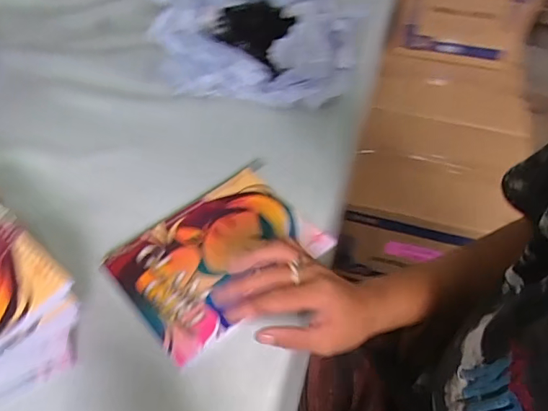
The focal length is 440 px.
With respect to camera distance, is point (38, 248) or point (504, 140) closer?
point (38, 248)

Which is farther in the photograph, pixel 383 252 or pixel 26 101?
pixel 383 252

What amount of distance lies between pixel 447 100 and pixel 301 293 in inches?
43.82

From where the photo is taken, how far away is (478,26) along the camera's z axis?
1186 millimetres

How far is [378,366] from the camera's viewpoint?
18.94 inches

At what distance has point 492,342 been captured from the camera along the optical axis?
0.29 meters

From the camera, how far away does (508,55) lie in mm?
1231

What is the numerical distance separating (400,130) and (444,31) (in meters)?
0.32

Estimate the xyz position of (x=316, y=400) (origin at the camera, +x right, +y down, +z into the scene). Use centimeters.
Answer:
(4.9, 22.4, 51.0)

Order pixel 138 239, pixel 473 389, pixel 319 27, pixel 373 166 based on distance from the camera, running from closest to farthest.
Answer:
pixel 473 389 < pixel 138 239 < pixel 319 27 < pixel 373 166

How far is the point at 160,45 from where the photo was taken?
664 millimetres

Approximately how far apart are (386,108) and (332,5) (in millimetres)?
574

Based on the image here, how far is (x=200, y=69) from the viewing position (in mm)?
612

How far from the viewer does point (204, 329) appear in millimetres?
402

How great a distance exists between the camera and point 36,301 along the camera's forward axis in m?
0.31

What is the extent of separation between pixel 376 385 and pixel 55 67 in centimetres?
62.6

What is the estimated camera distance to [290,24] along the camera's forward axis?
614 millimetres

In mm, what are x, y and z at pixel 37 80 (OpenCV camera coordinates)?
(-348, -185, 654)

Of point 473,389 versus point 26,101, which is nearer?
point 473,389

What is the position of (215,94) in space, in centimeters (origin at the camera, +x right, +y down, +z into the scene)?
(-8.1, -15.2, 60.8)

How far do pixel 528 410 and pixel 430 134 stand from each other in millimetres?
978

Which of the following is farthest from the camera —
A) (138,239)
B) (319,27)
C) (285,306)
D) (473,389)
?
(319,27)
